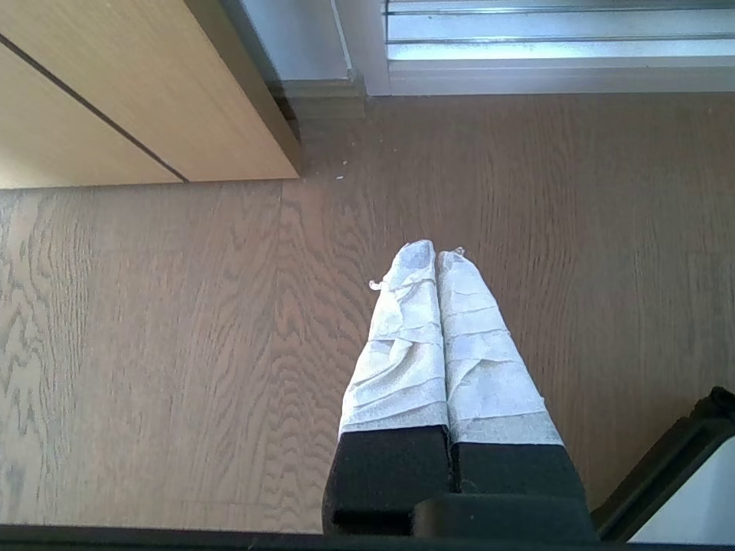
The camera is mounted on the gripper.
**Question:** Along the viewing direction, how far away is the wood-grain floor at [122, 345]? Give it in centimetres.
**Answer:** roughly 67.3 cm

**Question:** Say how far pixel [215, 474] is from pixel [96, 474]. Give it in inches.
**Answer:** roughly 6.2 in

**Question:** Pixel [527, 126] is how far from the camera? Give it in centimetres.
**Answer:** roughly 68.1 cm

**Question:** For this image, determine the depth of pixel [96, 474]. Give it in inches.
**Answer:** roughly 25.5 in

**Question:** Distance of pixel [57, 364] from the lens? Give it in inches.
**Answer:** roughly 26.7 in

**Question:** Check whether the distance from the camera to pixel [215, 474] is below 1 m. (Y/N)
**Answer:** Y

